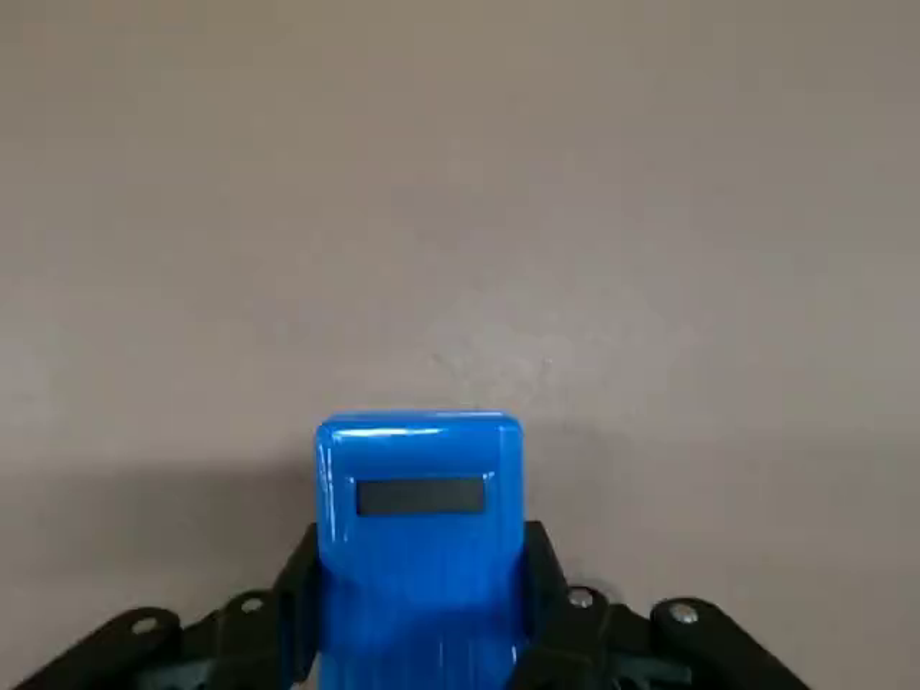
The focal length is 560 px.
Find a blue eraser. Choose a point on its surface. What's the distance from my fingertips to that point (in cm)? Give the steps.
Where the fingertips would meet: pixel (431, 542), depth: about 15.6 cm
Blue eraser: pixel (417, 496), depth: about 13.0 cm
Ahead = object depth - fingertip depth = 13.0 - 15.6 = -2.6 cm
Right of the fingertips: about -0.2 cm
Down from the fingertips: about -2.0 cm
Distance = sqrt(ahead^2 + right^2 + down^2) = sqrt((-2.6)^2 + (-0.2)^2 + (-2.0)^2) = 3.3 cm
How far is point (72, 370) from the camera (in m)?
0.186
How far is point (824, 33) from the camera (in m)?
0.222
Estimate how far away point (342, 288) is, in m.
0.195
